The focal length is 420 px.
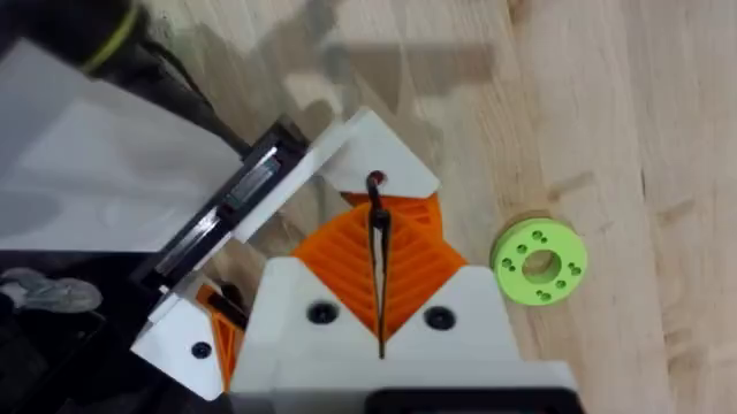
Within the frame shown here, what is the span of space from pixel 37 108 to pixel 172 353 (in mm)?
150

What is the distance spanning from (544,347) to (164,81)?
42.7 centimetres

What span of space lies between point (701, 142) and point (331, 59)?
1.129 ft

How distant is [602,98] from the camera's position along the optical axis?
1.216 feet

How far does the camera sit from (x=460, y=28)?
35.0 centimetres

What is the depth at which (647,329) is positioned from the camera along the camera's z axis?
0.440 meters

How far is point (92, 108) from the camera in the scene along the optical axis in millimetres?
112

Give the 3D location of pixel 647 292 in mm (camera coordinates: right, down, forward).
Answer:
(279, 93, 428)

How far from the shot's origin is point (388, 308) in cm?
11.8

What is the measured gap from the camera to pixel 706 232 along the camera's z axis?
41.1 cm

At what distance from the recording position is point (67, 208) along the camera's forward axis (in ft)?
0.412

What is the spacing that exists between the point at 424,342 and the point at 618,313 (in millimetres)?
413

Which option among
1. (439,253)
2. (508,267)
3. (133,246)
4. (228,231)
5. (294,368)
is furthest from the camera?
(508,267)

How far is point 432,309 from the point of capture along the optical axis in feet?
0.382

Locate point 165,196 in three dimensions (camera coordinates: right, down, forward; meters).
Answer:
(-0.078, -0.002, 0.158)

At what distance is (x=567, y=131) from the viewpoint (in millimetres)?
378

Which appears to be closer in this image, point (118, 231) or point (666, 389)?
point (118, 231)

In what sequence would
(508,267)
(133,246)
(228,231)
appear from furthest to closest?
(508,267) → (228,231) → (133,246)

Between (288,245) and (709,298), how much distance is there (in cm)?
43.3

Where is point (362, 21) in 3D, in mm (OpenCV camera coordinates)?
(-9, -148, 345)

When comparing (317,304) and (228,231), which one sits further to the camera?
(228,231)

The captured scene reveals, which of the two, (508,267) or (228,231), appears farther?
(508,267)

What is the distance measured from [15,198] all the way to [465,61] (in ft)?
1.062
